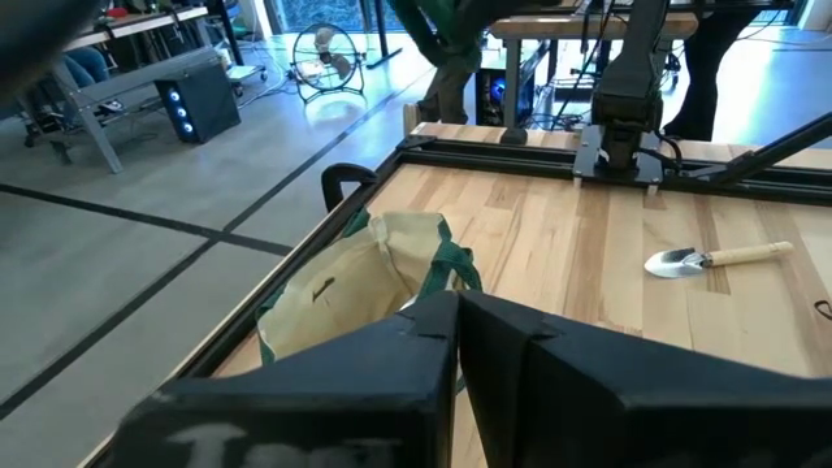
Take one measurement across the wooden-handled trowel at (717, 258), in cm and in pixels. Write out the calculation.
Physical size ~ 17.3 cm
Endpoints: (645, 268), (792, 249)
Size in pixels = sqrt((792 - 645)**2 + (268 - 249)**2) = 148 px
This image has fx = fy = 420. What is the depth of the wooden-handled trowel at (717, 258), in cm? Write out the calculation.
Depth = focal length * physical size / size in pixels = 420 * 17.3 / 148 = 49.1 cm
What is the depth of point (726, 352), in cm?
39.7
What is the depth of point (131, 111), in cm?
320.8
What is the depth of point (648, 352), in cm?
6.0
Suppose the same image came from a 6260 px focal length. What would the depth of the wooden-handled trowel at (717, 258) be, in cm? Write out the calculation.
Depth = focal length * physical size / size in pixels = 6260 * 17.3 / 148 = 731.7 cm
